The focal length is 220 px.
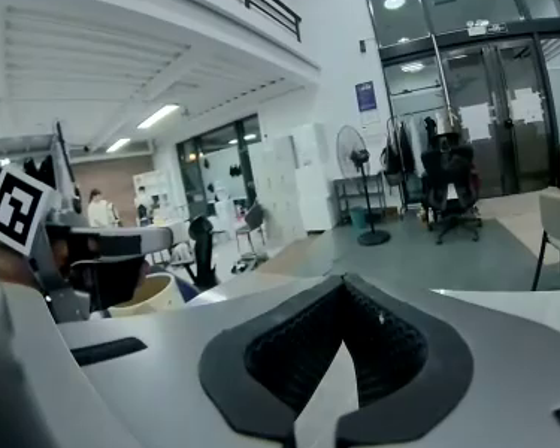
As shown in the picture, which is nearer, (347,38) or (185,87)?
(347,38)

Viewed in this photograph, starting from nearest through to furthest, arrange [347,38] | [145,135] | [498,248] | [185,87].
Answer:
[498,248], [347,38], [185,87], [145,135]

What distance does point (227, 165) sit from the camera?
5.41m

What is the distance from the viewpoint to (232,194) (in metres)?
5.59

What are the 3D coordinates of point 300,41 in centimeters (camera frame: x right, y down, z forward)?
(19.2, -317.3, 316.9)

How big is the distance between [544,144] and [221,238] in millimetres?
6413

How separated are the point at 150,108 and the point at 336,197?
361.7 cm

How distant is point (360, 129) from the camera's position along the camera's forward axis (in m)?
3.11

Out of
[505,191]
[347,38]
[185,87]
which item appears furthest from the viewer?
[185,87]

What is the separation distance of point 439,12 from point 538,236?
11.988 feet

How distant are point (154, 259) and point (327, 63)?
5.01 metres

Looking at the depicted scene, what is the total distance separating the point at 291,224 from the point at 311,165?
1113 millimetres

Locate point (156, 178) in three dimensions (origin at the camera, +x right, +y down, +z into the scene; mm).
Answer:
(-3132, -995, 5562)

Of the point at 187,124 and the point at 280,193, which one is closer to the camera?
the point at 280,193

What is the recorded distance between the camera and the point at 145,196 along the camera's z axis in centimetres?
550.2

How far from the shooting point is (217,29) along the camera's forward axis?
5.406ft

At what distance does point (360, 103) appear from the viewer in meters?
2.98

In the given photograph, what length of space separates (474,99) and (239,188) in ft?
16.63

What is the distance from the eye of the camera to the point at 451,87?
2295 mm

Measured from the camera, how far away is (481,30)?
1616 mm

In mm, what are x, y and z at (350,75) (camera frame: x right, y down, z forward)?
(1014, -2320, 2916)

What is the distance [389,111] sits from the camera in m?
2.79

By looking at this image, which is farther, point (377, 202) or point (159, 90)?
point (377, 202)
